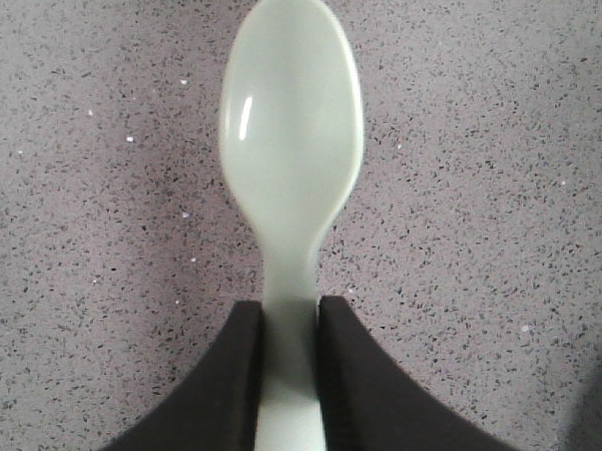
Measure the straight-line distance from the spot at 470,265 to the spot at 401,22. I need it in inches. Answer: 5.6
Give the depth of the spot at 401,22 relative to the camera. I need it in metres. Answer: 0.284
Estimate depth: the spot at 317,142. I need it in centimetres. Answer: 12.2
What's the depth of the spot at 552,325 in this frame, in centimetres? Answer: 26.5
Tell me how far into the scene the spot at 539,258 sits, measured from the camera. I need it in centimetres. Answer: 26.9
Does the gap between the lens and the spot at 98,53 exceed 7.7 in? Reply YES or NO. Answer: YES
